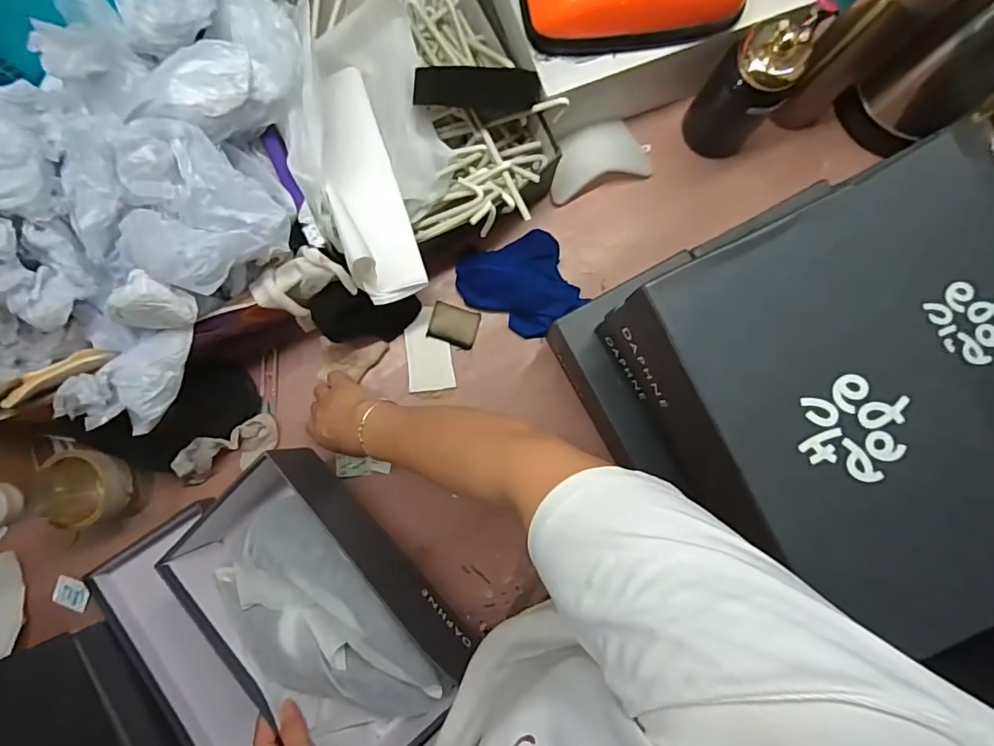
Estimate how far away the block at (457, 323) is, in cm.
63.5
